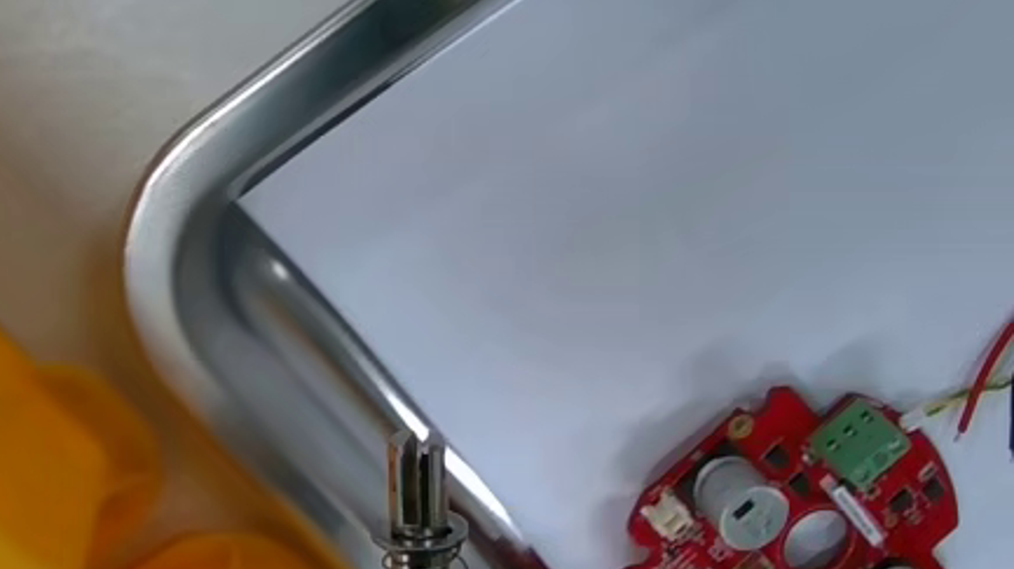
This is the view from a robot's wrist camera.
[request] A hand reaching in from which edge of the photo is more likely to knock the silvery round component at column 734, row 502, left or right?
[reply] right
[request] Does the silvery round component lie within pixel columns 0 to width / 2?
[reply] no
